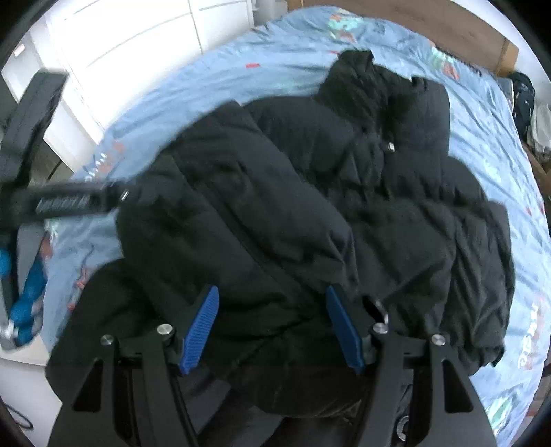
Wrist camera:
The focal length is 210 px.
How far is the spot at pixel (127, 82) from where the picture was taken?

56.5 centimeters, roughly.

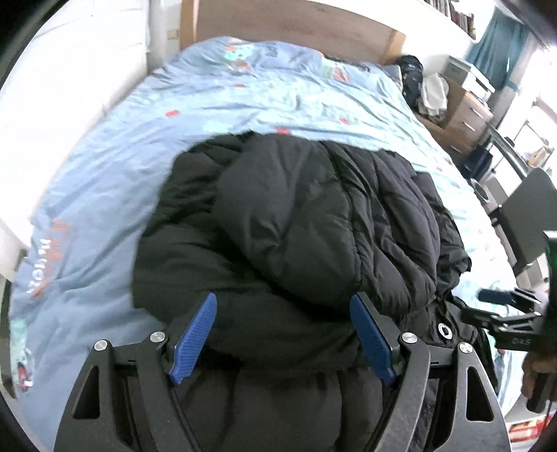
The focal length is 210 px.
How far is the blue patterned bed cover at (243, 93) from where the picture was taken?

58.0 centimeters, roughly.

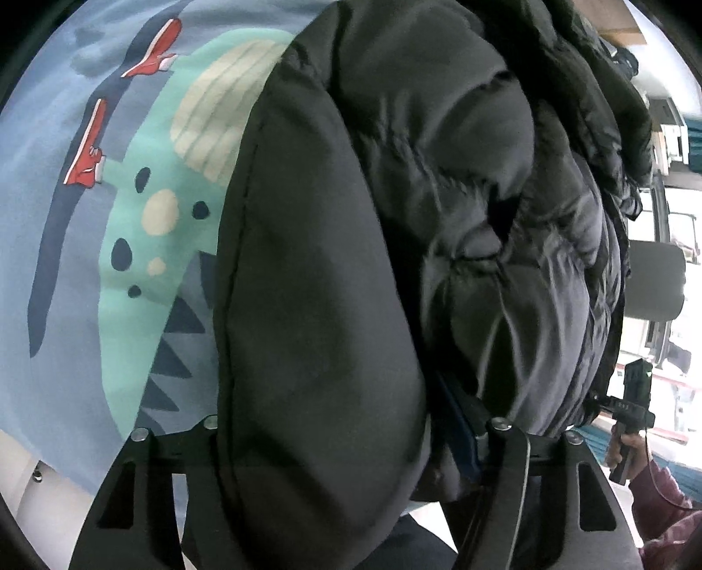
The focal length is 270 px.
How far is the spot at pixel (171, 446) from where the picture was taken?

5.4 centimeters, roughly.

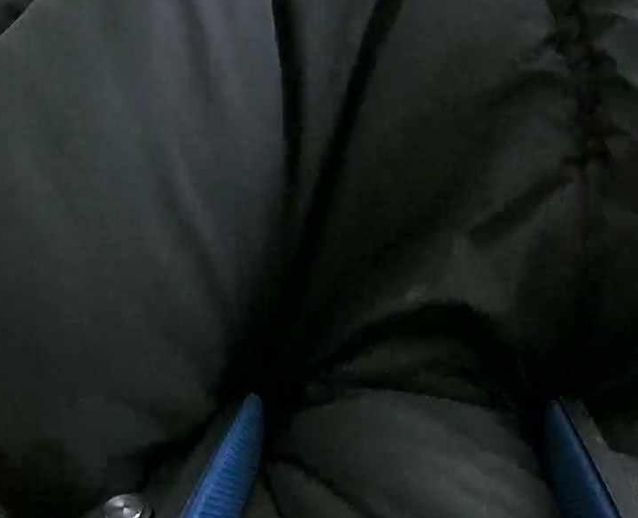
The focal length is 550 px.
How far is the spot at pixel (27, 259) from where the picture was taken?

8.8 centimeters, roughly.

